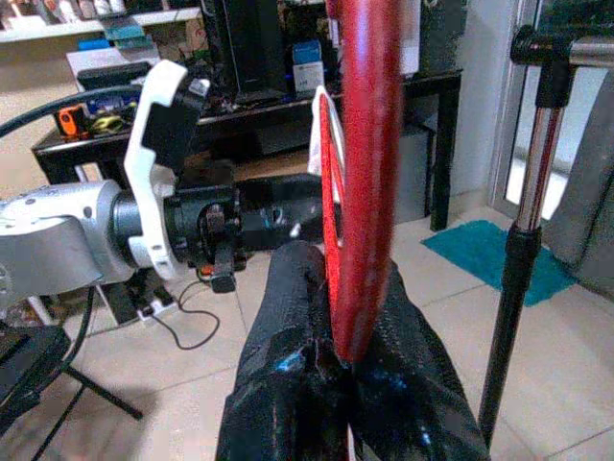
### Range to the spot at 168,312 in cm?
141 centimeters.

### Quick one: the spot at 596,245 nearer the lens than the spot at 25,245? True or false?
False.

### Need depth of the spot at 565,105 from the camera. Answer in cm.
33 centimeters.

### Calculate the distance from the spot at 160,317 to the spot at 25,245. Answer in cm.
131 centimeters.

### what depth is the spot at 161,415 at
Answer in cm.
104 centimeters.

